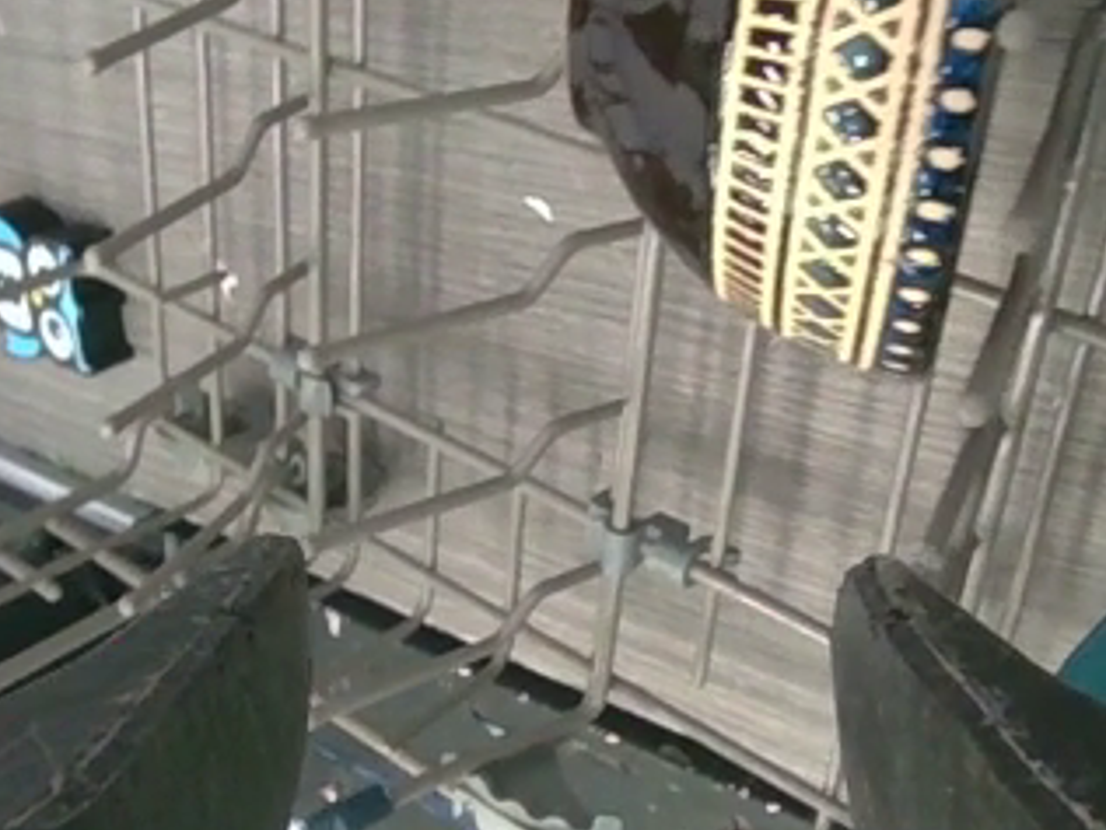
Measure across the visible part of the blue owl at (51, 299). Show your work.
Real span ≈ 5.8 cm
Endpoints: (25, 201), (69, 367)
Apparent span = sqrt((69 - 25)^2 + (367 - 201)^2) = 172 px
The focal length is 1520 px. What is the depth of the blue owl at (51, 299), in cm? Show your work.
Depth = focal length * real span / apparent span = 1520 * 5.8 / 172 = 51.3 cm
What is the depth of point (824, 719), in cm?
39.1
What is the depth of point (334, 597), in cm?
50.6
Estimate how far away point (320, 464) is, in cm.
45.7
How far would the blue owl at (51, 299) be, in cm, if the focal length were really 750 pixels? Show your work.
Depth = focal length * real span / apparent span = 750 * 5.8 / 172 = 25.3 cm
